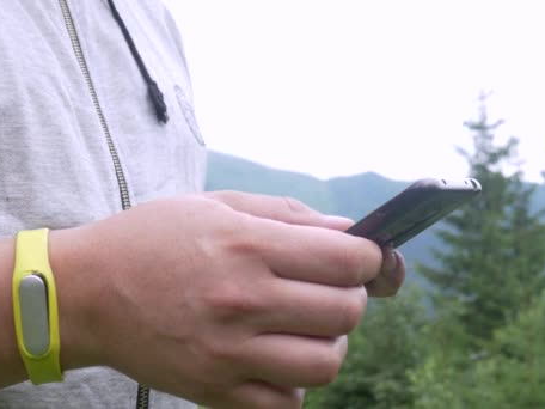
Checking: how far is the spot at (234, 270) from the yellow silicone wristband at (42, 269) in centimetres? 8.0 cm
Say how far the spot at (331, 293) is from the smartphone at (415, 209). (in centimetres) 5.9 cm
From this vantage point, how far off is the spot at (141, 258) in centimetres? 49.0 cm
What's the z-distance of the yellow silicone wristband from the camera in centimetres? 49.5 cm
I want to know how far the smartphone is from the camera. (in centimetres) 52.3 cm
From this vantage point, how far off is the spot at (305, 266) in centimetres? 48.6 cm
please estimate depth for the spot at (331, 293)
(in centimetres) 49.1 cm
